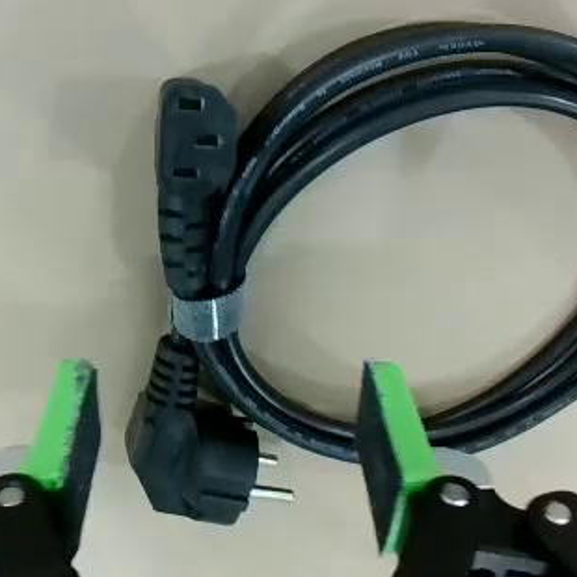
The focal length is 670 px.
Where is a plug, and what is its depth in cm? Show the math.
Position in the image: (194, 455)
Endpoints: (139, 482), (230, 415)
Size in the image = √((230 - 139)² + (482 - 415)²) = 113 px
True size ≈ 3.5 cm
Distance = focal length × true size / size in the image = 670 × 3.5 / 113 = 20.8 cm
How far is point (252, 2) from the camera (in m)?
0.153
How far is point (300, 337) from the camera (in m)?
0.205
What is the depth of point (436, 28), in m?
0.140
